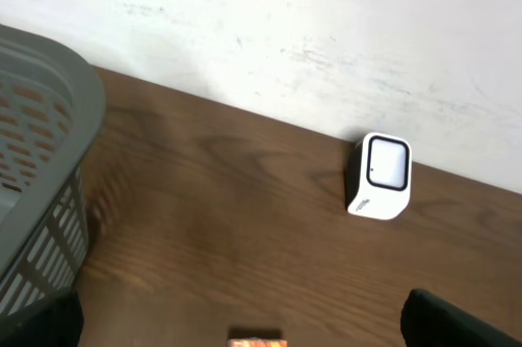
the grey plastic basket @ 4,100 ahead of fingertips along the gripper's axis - 0.269 m.
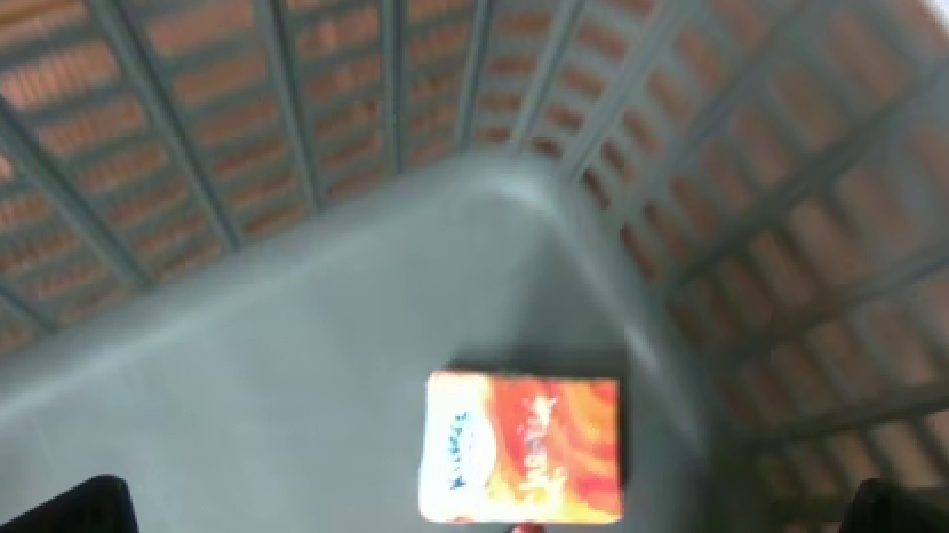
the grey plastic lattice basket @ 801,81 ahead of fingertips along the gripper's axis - 0.134 m.
